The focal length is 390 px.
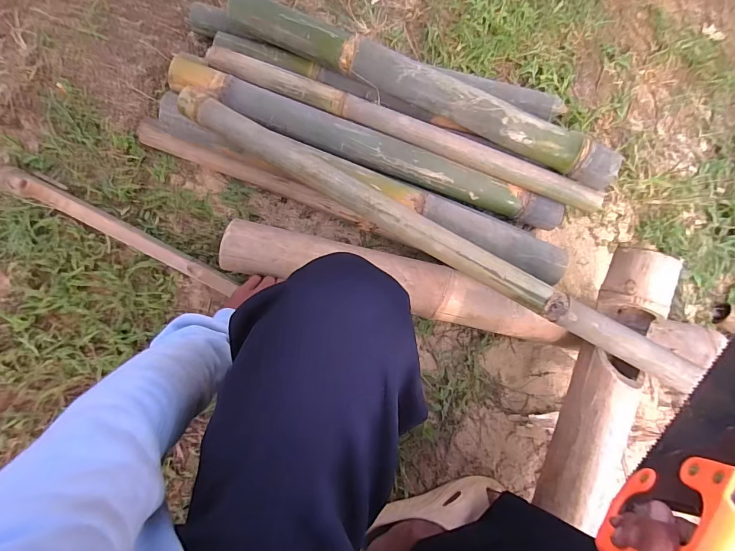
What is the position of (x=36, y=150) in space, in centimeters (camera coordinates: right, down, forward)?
(-57.3, -21.6, 66.9)

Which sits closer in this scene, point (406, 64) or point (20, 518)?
point (20, 518)

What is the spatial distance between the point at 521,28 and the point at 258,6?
511 mm

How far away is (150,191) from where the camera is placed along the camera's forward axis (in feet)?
2.234

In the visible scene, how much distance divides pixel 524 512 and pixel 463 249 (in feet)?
1.264

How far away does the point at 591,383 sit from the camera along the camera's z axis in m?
0.557

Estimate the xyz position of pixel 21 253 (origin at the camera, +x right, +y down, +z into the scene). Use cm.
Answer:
(-58.4, -3.7, 65.2)

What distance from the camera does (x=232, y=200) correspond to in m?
0.693

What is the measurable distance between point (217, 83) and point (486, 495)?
0.777m

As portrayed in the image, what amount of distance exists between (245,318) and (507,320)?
44.6 centimetres

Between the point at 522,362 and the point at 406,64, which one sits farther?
the point at 522,362

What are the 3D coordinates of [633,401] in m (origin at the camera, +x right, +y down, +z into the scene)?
(0.369, 0.176, 0.536)

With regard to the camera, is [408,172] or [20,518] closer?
[20,518]

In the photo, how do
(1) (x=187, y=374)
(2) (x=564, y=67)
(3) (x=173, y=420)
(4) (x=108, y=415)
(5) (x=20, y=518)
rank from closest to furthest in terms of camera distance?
(5) (x=20, y=518) → (4) (x=108, y=415) → (3) (x=173, y=420) → (1) (x=187, y=374) → (2) (x=564, y=67)

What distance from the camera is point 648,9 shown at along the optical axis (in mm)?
801

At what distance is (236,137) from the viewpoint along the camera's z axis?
20.93 inches

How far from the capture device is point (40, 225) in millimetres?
656

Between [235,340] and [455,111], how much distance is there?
1.689 feet

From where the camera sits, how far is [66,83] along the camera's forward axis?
67.6 centimetres

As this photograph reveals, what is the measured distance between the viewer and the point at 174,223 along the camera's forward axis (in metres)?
0.680

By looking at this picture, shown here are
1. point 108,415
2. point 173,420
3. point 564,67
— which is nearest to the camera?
point 108,415

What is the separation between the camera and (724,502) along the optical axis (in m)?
0.281

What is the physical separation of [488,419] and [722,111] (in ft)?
2.729
